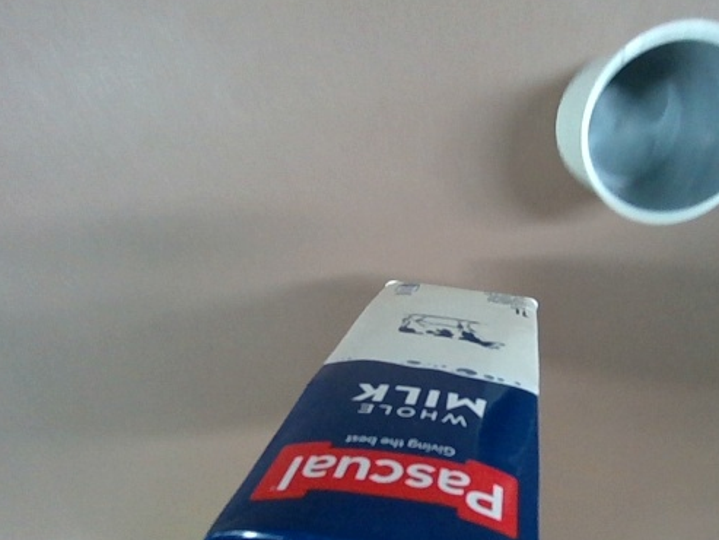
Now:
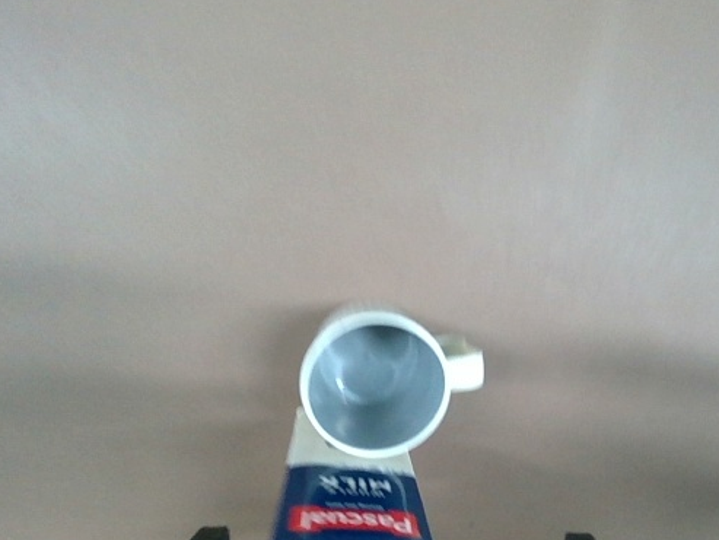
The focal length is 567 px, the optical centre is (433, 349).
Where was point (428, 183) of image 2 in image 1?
out of view
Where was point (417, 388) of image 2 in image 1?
[695, 139]
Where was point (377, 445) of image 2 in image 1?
[675, 204]
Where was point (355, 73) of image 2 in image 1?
out of view
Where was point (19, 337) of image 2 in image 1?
[252, 190]
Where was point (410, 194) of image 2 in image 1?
out of view
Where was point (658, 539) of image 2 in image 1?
out of view
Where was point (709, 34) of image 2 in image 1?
out of view
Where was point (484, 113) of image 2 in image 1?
out of view
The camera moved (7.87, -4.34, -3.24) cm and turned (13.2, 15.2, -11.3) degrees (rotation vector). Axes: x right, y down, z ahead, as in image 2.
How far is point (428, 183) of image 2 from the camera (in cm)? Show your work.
Match in image 1: out of view, so can't triangulate
Depth by eye ~ 39.1 cm
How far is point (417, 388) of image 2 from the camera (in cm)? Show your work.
Match in image 1: (695, 139)
Lens distortion: small
Without the rotation = (695, 139) rotated by (-13.2, -15.2, 11.3) degrees = (541, 323)
Shift in x = 541 - 417 = 124 px
Pixels from centre = 541 - 433 = 108 px
Depth = (focal length * move right - pixels from centre * move ahead) / shift = (567 * 7.87 - 108 * (-3.24)) / 124 = (4462.29 - (-349.92)) / 124 = 4812.21 / 124 = 38.8 cm
